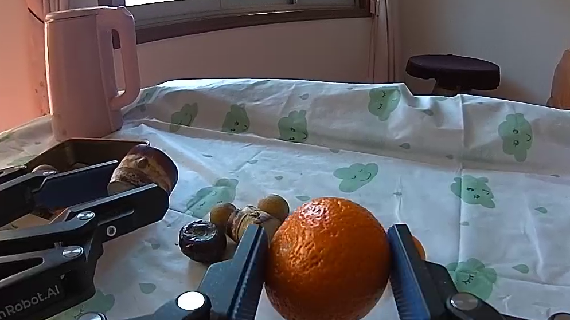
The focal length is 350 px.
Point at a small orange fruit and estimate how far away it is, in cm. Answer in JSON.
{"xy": [327, 263], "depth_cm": 9.5}
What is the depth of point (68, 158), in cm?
36.7
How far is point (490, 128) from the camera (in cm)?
39.2
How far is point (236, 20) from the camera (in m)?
1.524
